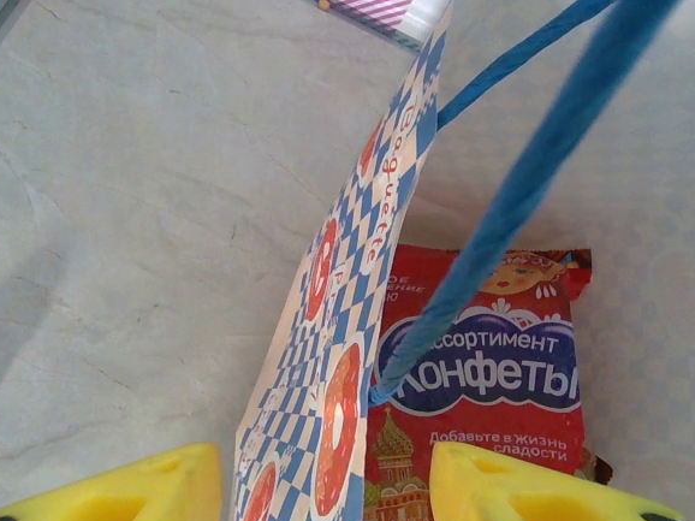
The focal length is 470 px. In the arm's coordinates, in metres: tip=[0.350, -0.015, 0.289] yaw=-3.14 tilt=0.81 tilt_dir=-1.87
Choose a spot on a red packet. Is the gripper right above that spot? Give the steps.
Red packet: pixel (492, 384)
Where the gripper would land: (212, 450)
Offset right in the image ≈ 0.147 m
Offset up in the image ≈ 0.037 m
Image right, in the arm's axes = (cos(yaw), sin(yaw)) = (cos(-3.14), sin(-3.14)) = (-1.000, -0.002)
Image up, in the arm's axes = (-sin(yaw), cos(yaw)) = (0.002, -1.000)
Move = offset right × image right + offset up × image up = 0.147 × (-1.000, -0.002) + 0.037 × (0.002, -1.000) = (-0.147, -0.037) m
New position = tip + move = (0.350, -0.015) + (-0.147, -0.037) = (0.203, -0.052) m
Length of the move = √((-0.147)² + (-0.037)²) = 0.152 m
Lined up (within 0.02 m)? 0.152 ≥ 0.02, so no
